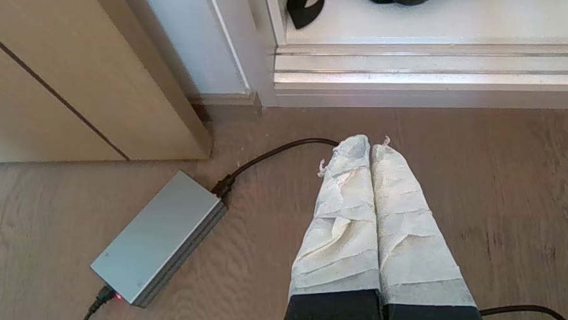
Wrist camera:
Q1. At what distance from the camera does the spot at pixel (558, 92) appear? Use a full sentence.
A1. The spot at pixel (558, 92) lies at roughly 29.2 inches from the camera.

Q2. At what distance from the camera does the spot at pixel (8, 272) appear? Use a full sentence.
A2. The spot at pixel (8, 272) lies at roughly 31.6 inches from the camera.

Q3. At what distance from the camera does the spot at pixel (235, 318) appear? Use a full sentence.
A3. The spot at pixel (235, 318) lies at roughly 27.5 inches from the camera.

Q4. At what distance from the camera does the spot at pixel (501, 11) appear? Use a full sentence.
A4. The spot at pixel (501, 11) lies at roughly 31.8 inches from the camera.

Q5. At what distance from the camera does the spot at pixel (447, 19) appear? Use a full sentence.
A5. The spot at pixel (447, 19) lies at roughly 32.2 inches from the camera.

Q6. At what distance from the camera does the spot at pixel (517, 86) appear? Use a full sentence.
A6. The spot at pixel (517, 86) lies at roughly 29.3 inches from the camera.

